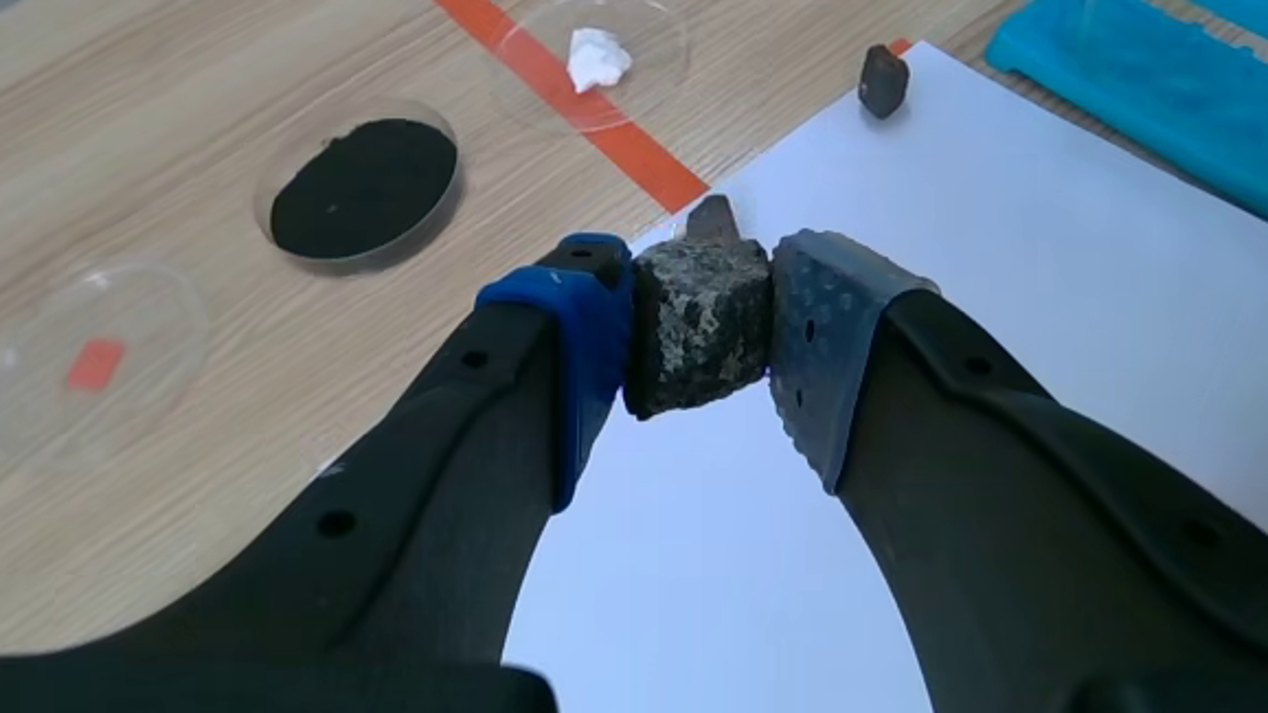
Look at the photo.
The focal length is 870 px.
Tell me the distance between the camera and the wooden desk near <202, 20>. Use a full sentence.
The wooden desk near <202, 20> is at a depth of 45.9 cm.

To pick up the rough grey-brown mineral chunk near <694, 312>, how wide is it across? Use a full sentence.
A gripper closing on the rough grey-brown mineral chunk near <694, 312> needs an opening of about 2.3 cm.

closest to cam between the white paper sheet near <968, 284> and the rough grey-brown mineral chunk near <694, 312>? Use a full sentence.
Between the rough grey-brown mineral chunk near <694, 312> and the white paper sheet near <968, 284>, the nearer to the camera turns out to be the rough grey-brown mineral chunk.

